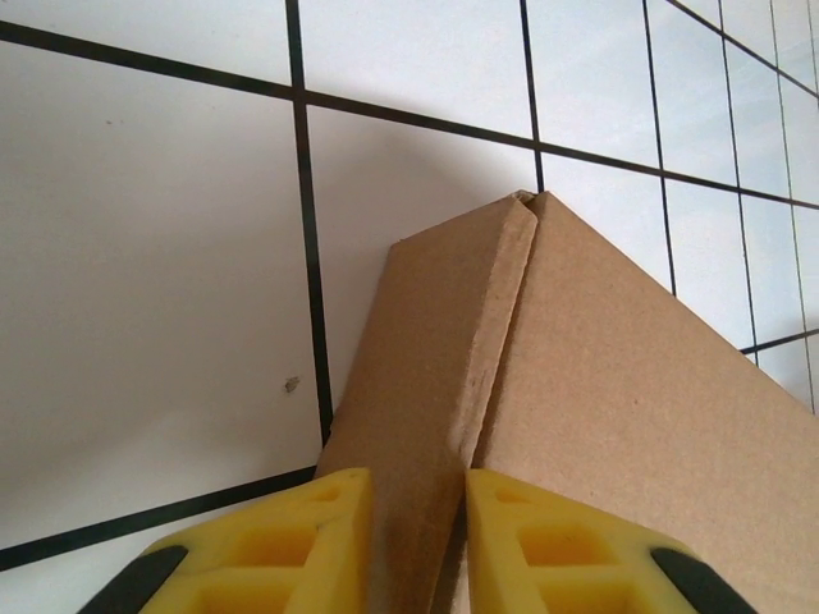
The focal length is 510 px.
Question: Does the cardboard seen at (x=627, y=409) lie closer than 2.7 cm to the tips of the claw? True or false?
Answer: False.

